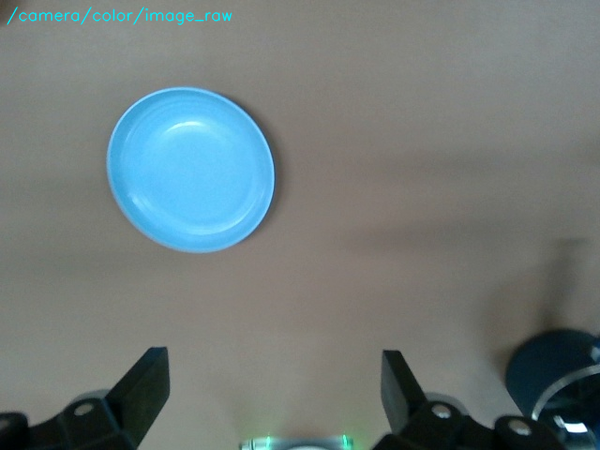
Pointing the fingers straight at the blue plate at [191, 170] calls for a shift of 4.9 inches left and 3.8 inches up.
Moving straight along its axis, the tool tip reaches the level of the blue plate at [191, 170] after 11.8 inches.
